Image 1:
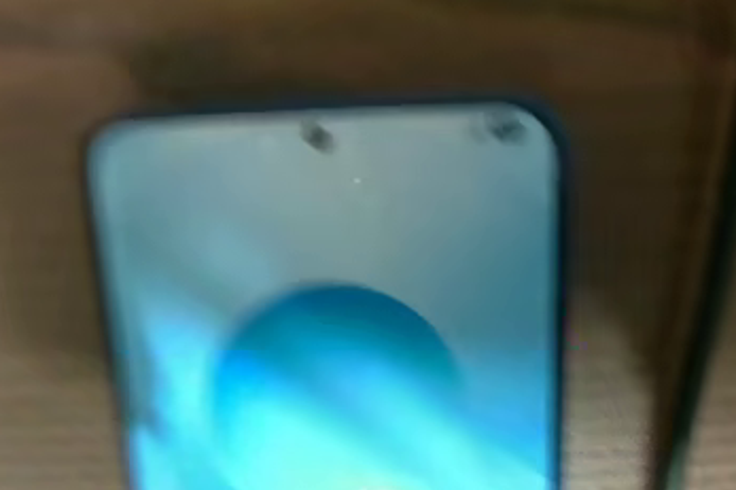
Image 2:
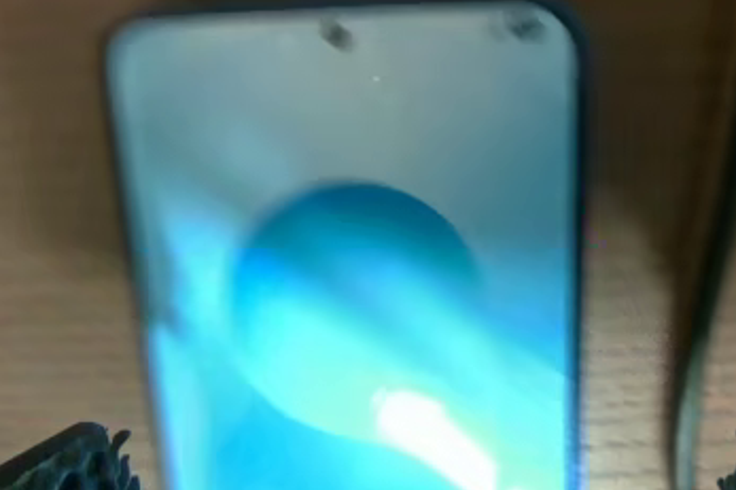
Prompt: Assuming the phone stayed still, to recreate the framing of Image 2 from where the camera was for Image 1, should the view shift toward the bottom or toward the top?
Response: toward the bottom

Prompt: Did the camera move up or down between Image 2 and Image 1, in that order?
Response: up

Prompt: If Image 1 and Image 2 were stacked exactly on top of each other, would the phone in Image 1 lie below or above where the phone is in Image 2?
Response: below

